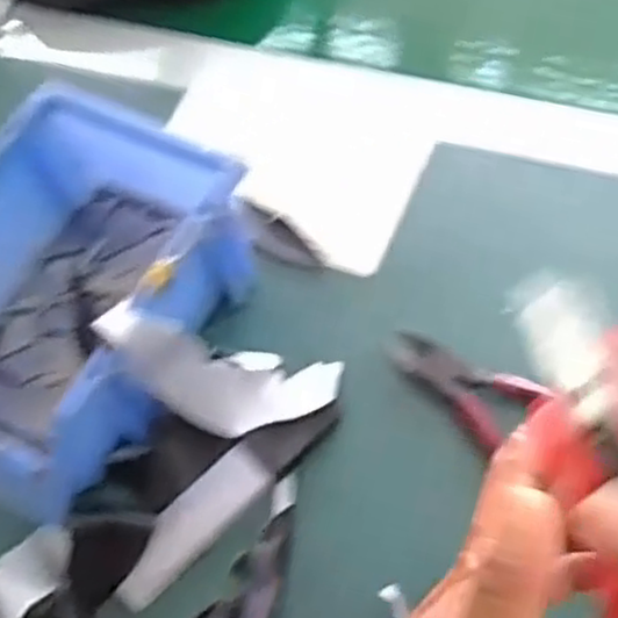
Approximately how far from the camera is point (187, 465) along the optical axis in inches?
16.29

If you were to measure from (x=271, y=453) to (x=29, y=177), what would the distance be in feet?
0.611

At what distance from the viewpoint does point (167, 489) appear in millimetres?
407

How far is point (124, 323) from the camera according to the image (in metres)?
0.378

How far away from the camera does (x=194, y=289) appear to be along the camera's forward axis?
16.27 inches

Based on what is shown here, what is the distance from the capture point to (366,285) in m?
0.457

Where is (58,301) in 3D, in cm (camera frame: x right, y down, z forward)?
(-12.8, -0.4, 47.5)

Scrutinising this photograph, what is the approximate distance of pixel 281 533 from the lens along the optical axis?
397mm

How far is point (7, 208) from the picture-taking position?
0.452m

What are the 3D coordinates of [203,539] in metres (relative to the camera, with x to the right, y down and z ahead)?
(-0.046, 0.105, 0.401)

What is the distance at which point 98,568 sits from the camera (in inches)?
15.27

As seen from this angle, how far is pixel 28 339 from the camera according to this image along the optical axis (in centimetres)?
47.1

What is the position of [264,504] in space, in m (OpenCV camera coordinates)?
(-0.019, 0.091, 0.405)
